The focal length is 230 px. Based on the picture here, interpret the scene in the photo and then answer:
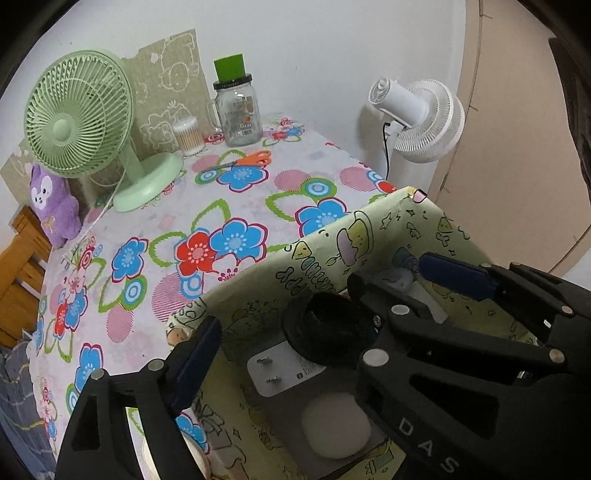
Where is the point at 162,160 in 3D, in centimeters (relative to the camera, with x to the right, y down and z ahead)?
(-27.5, -19.8, 37.2)

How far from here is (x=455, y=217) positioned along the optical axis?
1.038 metres

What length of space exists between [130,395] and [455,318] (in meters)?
0.217

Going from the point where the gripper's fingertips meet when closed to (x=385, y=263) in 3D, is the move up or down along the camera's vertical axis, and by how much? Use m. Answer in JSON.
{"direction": "up", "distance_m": 0.030}

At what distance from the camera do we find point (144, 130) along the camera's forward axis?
36.3 cm

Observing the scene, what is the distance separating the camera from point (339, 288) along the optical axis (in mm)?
181

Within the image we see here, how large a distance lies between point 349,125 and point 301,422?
76.8 centimetres

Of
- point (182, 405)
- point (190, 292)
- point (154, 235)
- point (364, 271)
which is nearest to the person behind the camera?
point (182, 405)

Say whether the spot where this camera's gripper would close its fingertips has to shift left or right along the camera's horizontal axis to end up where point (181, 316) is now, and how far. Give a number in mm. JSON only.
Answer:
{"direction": "left", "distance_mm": 62}

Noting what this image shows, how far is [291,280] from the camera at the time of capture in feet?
0.449

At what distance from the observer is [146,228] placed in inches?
11.61

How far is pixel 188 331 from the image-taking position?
110mm

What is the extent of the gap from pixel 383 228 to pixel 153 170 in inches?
16.68

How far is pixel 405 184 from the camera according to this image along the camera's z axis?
43.81 inches

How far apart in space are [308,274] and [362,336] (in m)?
0.052

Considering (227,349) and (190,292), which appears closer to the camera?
(227,349)

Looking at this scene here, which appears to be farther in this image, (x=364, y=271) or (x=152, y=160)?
(x=152, y=160)

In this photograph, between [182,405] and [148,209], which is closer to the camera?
[182,405]

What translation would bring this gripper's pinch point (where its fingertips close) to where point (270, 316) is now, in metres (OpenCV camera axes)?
(-0.019, 0.005, 0.022)

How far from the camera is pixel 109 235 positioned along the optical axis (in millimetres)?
300

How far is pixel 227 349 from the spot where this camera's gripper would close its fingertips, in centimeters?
6.4

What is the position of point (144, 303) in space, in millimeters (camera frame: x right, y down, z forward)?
(-183, 54, 221)

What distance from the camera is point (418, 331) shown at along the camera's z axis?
0.061m

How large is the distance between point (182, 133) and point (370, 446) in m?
0.540

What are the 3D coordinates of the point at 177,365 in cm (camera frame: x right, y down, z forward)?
(-4.5, 4.0, 6.9)

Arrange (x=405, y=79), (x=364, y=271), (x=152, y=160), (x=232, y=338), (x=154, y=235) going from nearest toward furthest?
(x=232, y=338), (x=364, y=271), (x=154, y=235), (x=152, y=160), (x=405, y=79)

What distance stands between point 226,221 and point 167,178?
0.193 meters
